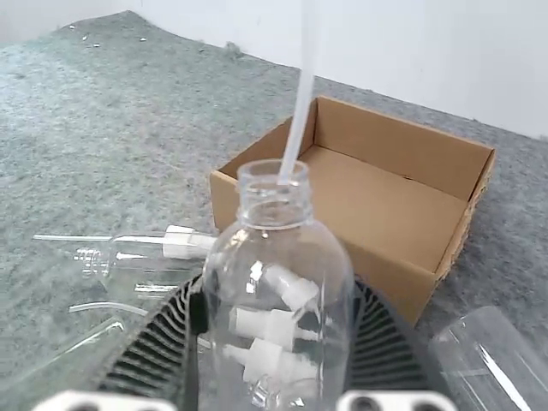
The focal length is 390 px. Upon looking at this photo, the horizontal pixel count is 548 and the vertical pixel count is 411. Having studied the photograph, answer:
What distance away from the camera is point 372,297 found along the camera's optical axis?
11.1 centimetres

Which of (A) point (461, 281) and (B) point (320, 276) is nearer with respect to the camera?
(B) point (320, 276)

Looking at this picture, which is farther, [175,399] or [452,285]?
[452,285]

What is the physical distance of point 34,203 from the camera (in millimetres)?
318

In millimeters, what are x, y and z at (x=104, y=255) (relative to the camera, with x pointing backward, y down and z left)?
(-277, 35, 127)

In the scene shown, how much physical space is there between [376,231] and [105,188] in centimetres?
23.0

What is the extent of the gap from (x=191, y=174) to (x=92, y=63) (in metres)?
0.298

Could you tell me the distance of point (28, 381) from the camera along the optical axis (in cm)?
20.8

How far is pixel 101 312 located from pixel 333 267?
0.189 metres

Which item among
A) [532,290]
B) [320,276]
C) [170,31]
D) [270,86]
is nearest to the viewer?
[320,276]

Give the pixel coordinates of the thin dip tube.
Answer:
(302, 95)

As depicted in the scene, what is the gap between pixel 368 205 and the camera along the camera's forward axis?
32.2 centimetres

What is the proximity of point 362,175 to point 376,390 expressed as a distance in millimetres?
283

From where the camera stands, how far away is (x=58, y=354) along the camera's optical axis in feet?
0.726

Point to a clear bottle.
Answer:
(277, 256)

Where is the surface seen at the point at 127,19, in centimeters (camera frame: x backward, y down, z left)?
(-65.9, -31.8, 26.4)

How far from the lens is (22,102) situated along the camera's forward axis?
17.52 inches

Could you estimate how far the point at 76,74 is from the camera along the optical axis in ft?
1.641

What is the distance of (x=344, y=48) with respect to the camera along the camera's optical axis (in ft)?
1.582
